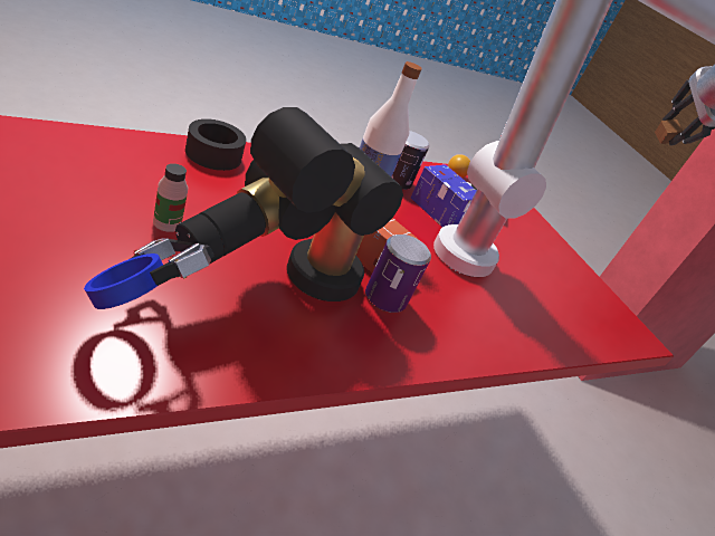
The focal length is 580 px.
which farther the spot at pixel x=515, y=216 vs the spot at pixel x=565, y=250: spot at pixel x=565, y=250
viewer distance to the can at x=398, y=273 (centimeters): 89.1
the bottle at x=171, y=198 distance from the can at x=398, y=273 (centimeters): 36.1
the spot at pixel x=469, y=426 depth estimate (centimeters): 180.1
